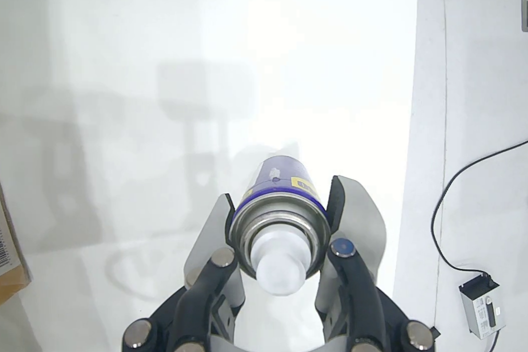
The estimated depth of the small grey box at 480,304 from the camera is 90.5 centimetres.
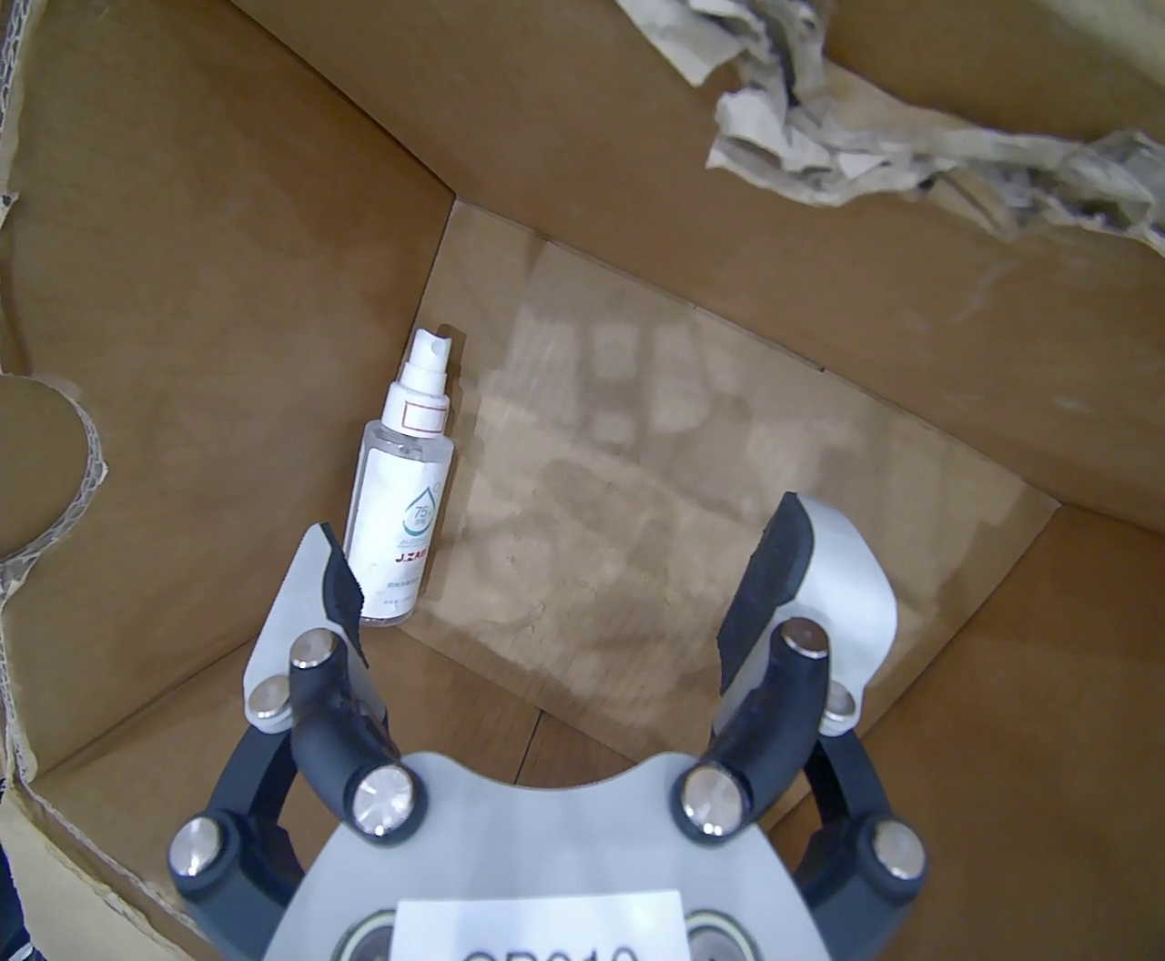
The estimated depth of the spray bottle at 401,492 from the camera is 19.3 centimetres.
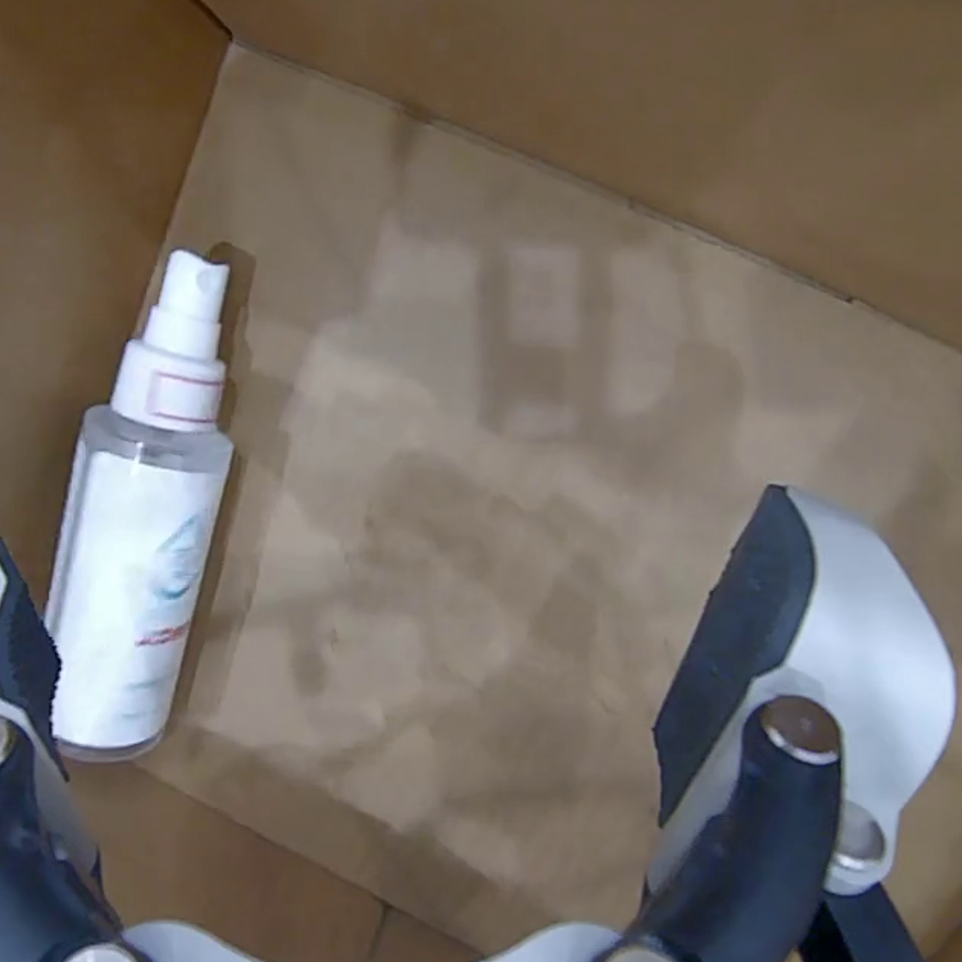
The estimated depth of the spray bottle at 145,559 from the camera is 20.4 centimetres.
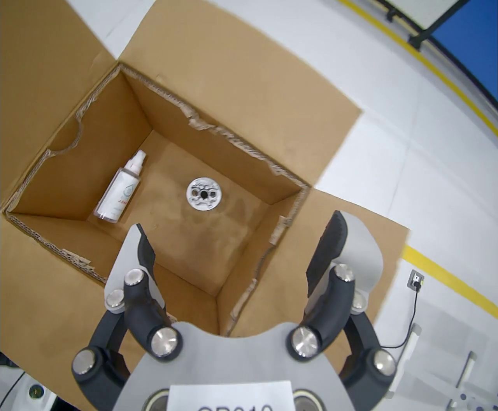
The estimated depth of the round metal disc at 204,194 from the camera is 33.3 centimetres.
